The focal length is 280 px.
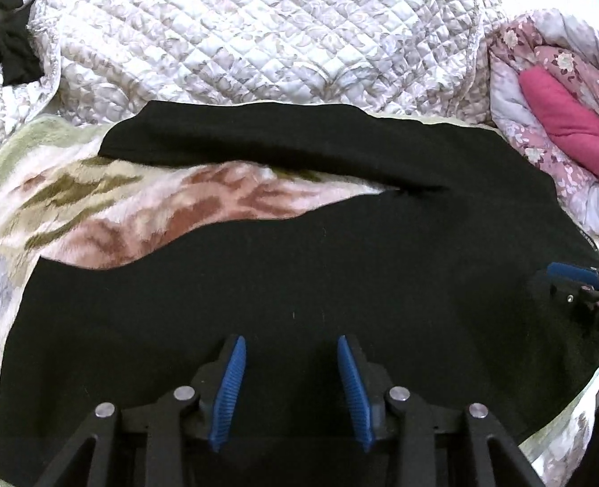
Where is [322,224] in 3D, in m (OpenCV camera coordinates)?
(0.015, -0.013, 0.185)

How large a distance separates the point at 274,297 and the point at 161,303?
0.06 metres

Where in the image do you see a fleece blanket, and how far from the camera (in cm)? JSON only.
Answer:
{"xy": [70, 211], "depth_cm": 17.4}

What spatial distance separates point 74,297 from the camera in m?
0.13

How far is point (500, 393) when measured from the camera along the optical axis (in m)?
0.10

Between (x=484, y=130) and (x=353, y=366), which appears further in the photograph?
(x=484, y=130)

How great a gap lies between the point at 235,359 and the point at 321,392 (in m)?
0.04

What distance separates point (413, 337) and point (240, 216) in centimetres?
14.0

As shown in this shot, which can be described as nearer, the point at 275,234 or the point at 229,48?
the point at 275,234

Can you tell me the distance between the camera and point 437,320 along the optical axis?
5.45 inches

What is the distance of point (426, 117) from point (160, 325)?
1.672 feet

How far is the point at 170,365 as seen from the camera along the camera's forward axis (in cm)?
11.1

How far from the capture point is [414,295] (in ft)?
0.49

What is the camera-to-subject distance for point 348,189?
9.40 inches

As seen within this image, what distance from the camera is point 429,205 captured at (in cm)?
20.8

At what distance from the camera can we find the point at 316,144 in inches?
9.20

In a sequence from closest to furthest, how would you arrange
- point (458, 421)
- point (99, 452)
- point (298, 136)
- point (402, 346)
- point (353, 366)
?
point (99, 452), point (458, 421), point (353, 366), point (402, 346), point (298, 136)

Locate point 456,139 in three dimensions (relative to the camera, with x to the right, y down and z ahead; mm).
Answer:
(206, -141, 300)
